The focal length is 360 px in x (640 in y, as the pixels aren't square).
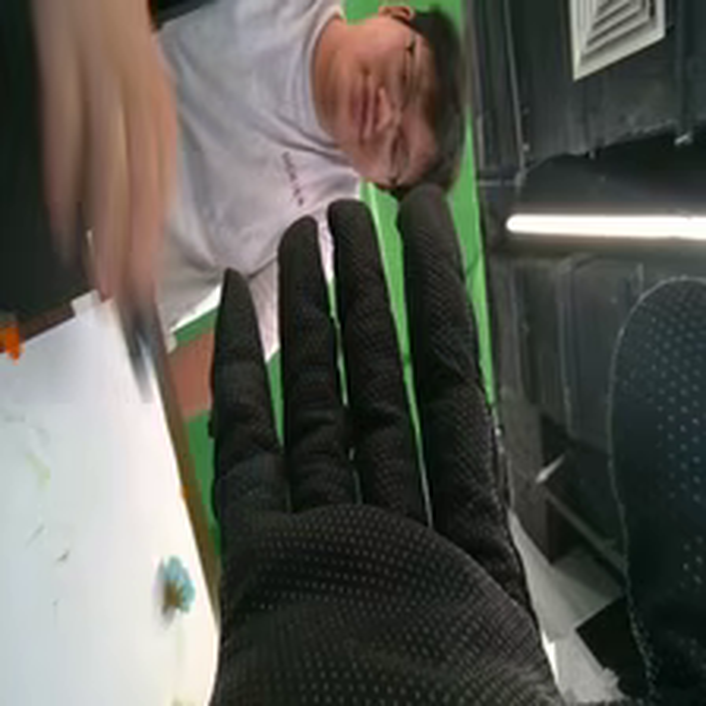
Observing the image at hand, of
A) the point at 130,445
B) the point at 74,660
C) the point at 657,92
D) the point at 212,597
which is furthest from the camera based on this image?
the point at 657,92

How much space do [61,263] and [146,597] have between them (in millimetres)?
179

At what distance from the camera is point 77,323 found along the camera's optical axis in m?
0.29

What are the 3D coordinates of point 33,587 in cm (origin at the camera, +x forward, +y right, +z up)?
(21.2, -19.4, -8.0)

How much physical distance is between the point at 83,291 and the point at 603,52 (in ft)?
4.37

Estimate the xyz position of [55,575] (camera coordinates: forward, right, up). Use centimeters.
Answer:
(22.9, -19.6, -8.2)

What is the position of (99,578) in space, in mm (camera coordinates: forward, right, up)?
(270, -197, -98)

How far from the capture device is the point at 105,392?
312 millimetres

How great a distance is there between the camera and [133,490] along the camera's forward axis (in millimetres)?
334

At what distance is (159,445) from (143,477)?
0.05m

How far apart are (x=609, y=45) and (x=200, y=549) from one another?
129.8 cm

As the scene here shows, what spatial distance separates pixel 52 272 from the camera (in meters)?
0.26

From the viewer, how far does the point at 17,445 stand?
217 millimetres

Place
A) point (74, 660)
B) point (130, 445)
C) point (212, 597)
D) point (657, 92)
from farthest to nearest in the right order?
point (657, 92), point (212, 597), point (130, 445), point (74, 660)

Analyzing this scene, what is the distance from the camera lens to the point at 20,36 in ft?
0.86

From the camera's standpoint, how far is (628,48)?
1.00 m

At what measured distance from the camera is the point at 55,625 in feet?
0.73

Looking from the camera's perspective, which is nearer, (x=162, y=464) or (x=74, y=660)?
(x=74, y=660)

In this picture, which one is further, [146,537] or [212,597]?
[212,597]

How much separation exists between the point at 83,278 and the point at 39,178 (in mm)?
54

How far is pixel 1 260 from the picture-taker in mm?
223

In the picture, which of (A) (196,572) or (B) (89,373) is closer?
(B) (89,373)

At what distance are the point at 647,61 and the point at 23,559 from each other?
136.1 cm
